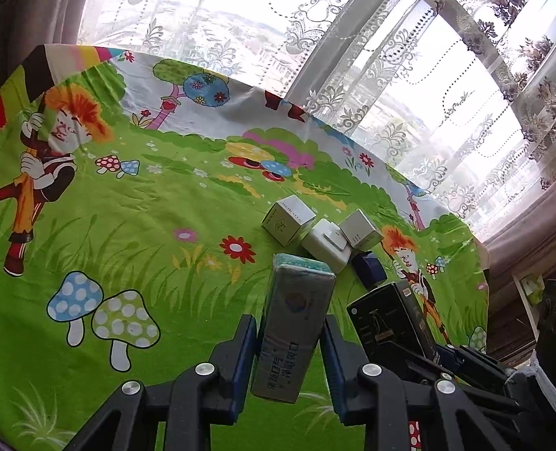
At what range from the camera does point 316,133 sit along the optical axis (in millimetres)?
528

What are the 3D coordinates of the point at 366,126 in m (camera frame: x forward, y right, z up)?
(0.578, 0.220, 0.256)

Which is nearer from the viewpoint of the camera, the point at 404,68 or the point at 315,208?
the point at 315,208

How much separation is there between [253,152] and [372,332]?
0.364 metres

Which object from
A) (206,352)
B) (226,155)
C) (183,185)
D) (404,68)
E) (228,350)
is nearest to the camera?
(228,350)

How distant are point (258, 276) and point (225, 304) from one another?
5.1cm

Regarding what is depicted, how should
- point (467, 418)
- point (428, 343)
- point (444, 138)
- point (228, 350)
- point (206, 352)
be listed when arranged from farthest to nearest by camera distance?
point (444, 138) → point (206, 352) → point (428, 343) → point (228, 350) → point (467, 418)

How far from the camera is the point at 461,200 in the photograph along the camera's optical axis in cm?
74.5

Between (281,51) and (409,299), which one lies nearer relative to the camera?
(409,299)

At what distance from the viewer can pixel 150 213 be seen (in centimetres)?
24.5

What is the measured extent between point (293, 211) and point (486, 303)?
43.4 cm

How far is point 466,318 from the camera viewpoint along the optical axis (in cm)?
36.9

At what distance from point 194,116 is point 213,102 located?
63 mm

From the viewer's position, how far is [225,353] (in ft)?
0.277

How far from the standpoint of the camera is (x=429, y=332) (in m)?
0.137

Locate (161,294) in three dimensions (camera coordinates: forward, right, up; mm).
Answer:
(195, -101, -57)

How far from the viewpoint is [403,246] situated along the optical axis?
465mm

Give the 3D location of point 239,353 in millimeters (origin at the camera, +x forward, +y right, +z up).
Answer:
(85, -15, -47)

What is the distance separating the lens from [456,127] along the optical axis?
0.558 metres

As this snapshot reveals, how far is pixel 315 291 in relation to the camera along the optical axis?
0.330ft

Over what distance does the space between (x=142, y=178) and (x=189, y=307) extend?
0.172 m

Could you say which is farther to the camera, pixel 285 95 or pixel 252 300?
pixel 285 95

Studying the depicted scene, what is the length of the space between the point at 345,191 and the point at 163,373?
43.5 cm
